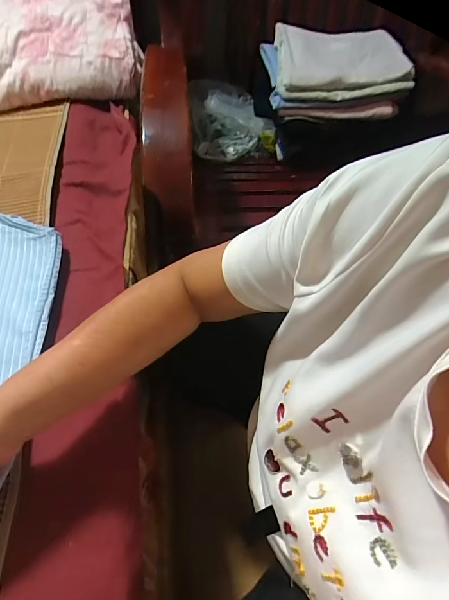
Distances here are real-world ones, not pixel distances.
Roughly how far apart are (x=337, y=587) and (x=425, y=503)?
0.090m

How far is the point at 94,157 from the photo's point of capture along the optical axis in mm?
646

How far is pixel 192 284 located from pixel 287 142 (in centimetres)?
59.5

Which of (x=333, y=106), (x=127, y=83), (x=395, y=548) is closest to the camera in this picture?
(x=395, y=548)

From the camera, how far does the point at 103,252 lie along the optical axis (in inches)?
21.97

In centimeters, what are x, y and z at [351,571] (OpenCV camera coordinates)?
(8.4, 17.9, 25.1)

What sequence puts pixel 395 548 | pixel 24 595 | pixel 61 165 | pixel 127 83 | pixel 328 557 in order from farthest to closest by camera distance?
pixel 127 83
pixel 61 165
pixel 24 595
pixel 328 557
pixel 395 548

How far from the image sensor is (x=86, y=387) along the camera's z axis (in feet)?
1.180

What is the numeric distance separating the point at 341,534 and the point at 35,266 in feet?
1.511

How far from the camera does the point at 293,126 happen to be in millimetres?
836

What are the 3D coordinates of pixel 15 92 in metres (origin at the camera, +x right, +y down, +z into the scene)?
(-0.379, -0.375, 0.690)

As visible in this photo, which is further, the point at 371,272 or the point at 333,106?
the point at 333,106

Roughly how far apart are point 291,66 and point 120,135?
15.52 inches

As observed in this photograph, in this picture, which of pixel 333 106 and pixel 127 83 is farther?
pixel 333 106

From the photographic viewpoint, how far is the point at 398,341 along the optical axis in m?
0.237

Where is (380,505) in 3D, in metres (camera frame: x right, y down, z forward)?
(0.103, 0.136, 0.252)

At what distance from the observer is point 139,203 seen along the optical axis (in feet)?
2.106

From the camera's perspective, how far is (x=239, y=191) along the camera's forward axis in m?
0.813

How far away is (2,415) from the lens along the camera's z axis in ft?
1.057

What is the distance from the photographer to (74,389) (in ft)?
1.154

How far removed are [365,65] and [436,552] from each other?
903 mm

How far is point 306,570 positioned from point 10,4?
102.6 centimetres

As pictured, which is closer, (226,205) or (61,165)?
(61,165)
